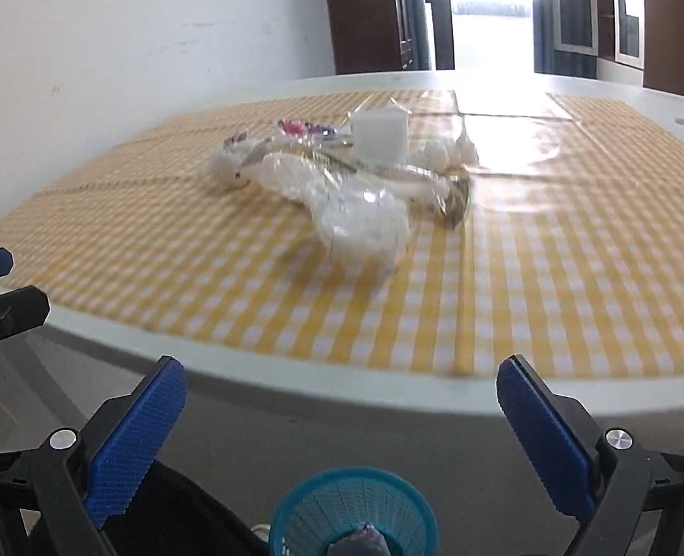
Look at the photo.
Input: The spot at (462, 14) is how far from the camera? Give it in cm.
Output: 276.4 centimeters
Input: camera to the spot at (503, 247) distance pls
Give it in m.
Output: 0.262 meters
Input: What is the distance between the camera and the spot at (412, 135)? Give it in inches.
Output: 19.9 inches
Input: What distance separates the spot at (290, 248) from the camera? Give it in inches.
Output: 11.7 inches
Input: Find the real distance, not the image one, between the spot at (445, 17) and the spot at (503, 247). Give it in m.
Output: 3.400 meters
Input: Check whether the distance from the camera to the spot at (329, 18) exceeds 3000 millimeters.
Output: no
